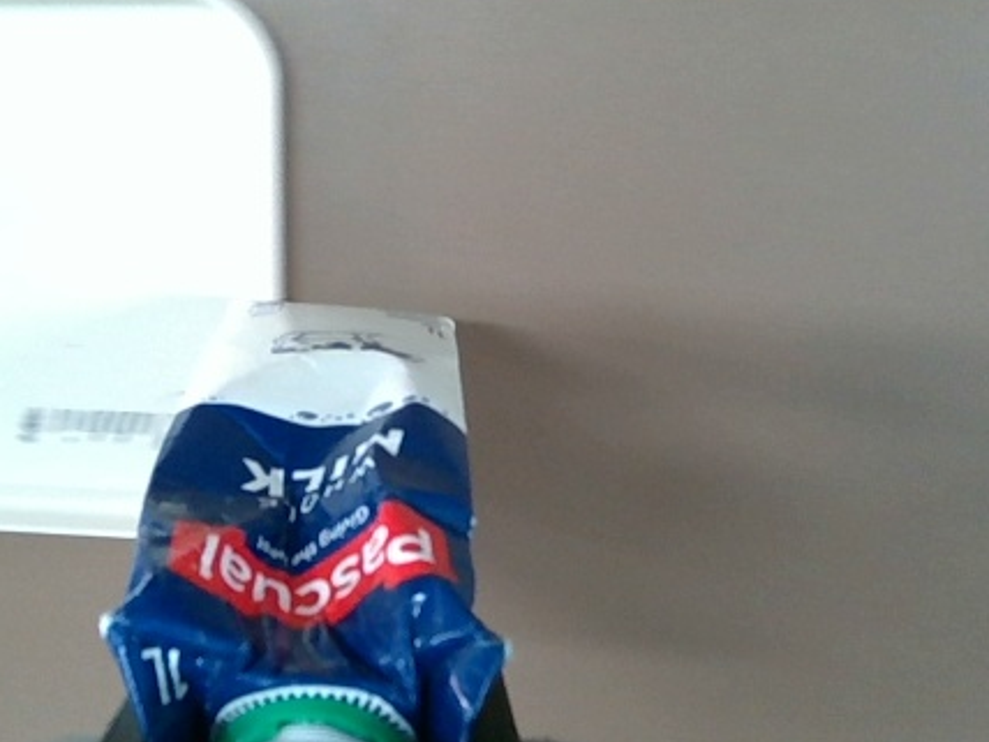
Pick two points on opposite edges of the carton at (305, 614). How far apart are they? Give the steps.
True size ≈ 5.2 cm
Endpoints: (112, 614), (474, 614)
Apparent size = 474 − 112 = 362 px
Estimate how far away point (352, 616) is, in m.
0.14
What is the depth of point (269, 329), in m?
0.26
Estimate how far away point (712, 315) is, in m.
0.35
